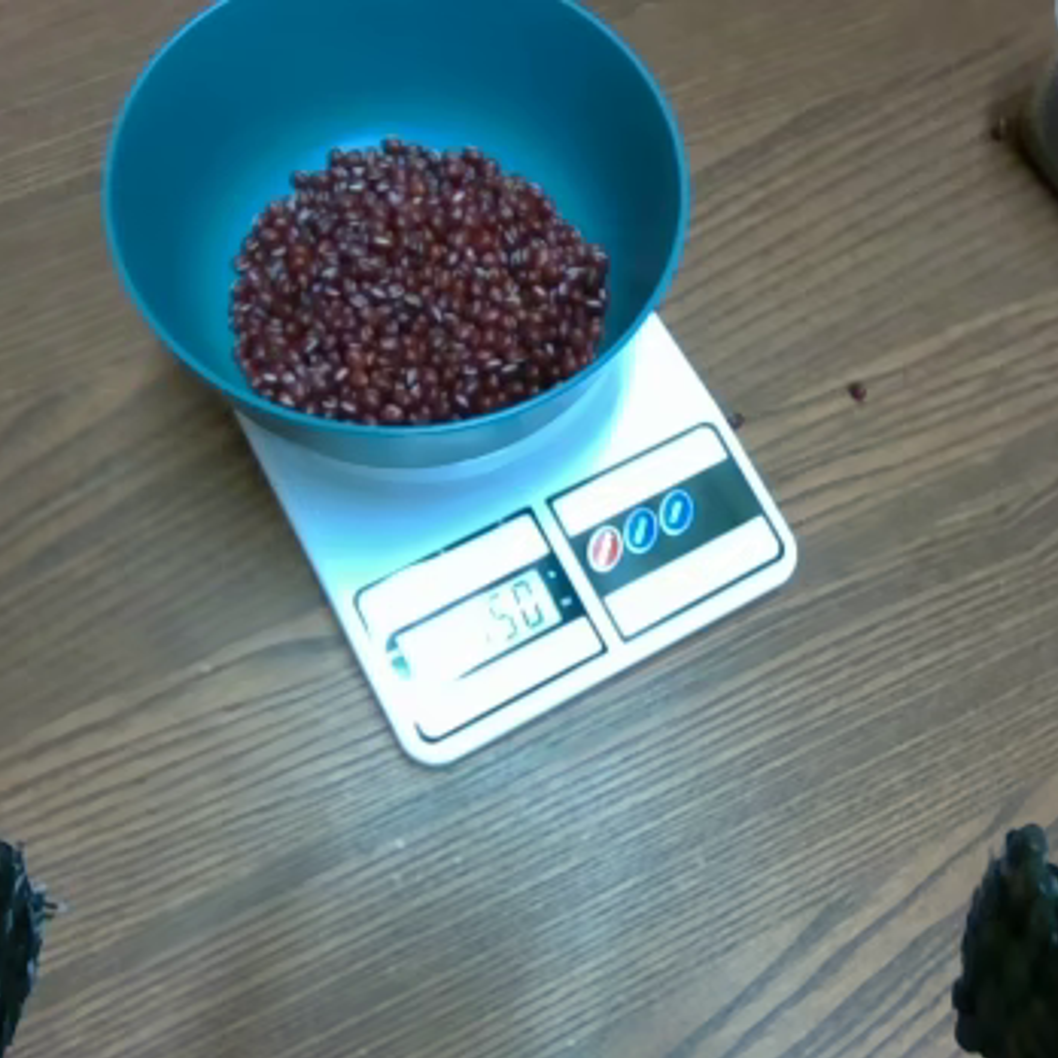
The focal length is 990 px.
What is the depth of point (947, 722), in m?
0.34
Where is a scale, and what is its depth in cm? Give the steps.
Position in the image: (524, 563)
Edge pixels: (328, 601), (714, 407)
Span in pixels = √((714 - 328)² + (601 - 407)²) = 432 px
Physical span ≈ 15.1 cm
Depth = focal length × physical span / span in pixels = 990 × 15.1 / 432 = 34.6 cm
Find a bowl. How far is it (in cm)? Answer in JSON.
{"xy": [281, 80], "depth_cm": 32.6}
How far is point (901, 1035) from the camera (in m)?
0.31
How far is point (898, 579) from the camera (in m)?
0.36
